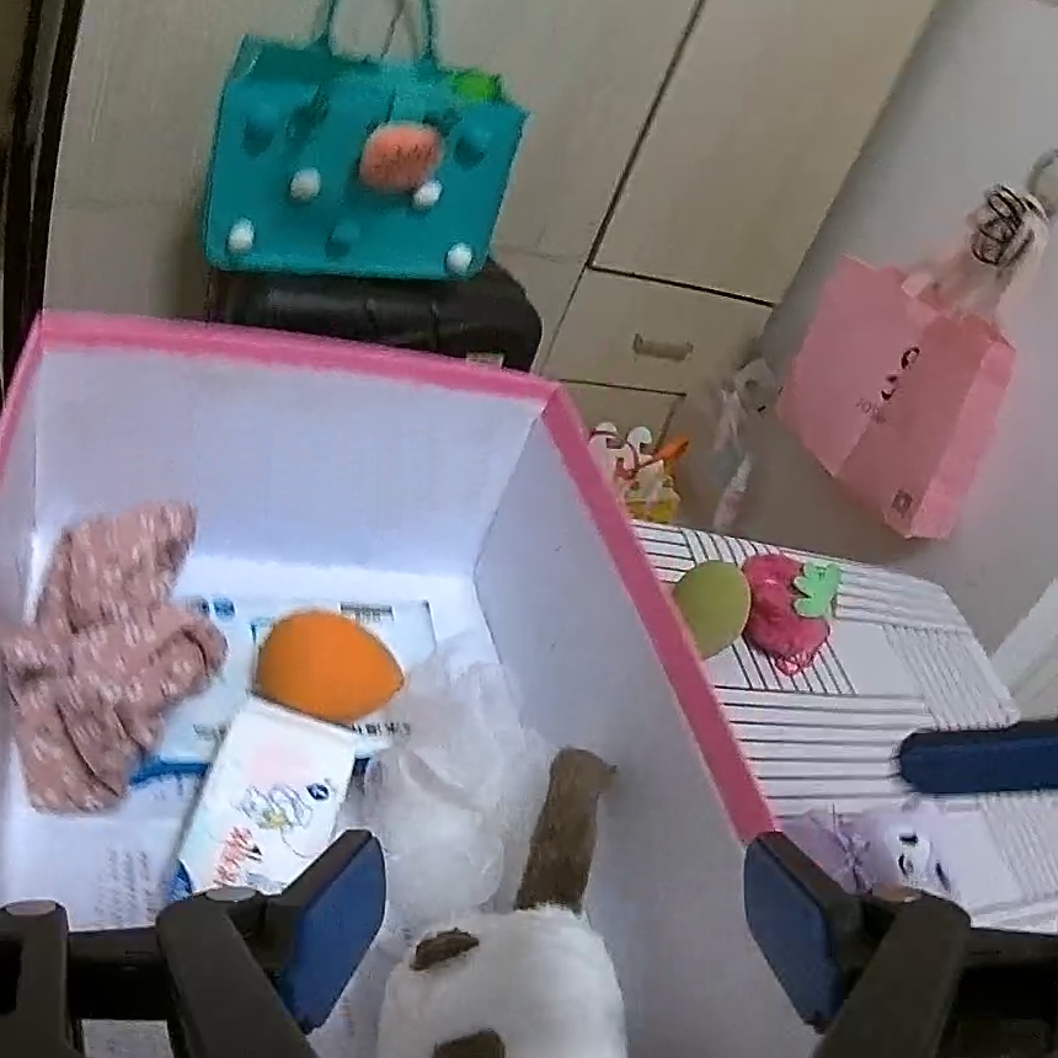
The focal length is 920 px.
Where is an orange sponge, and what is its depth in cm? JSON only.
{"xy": [325, 668], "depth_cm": 28.8}
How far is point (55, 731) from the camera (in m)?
0.24
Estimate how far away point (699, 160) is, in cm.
106.3
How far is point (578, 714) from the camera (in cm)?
31.8
